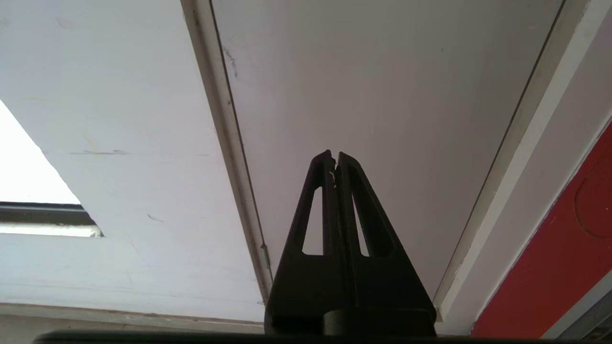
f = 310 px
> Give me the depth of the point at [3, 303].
Looks like 1.228 m.
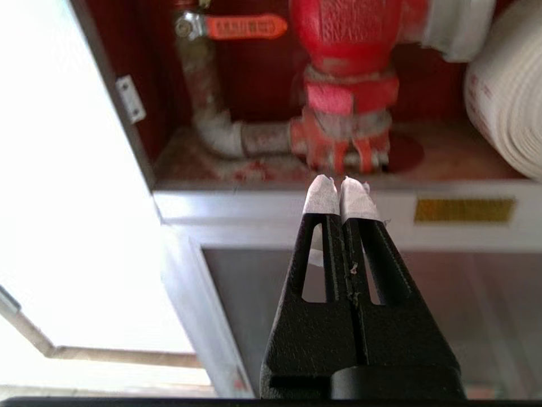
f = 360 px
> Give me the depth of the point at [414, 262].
Looks like 0.391 m.
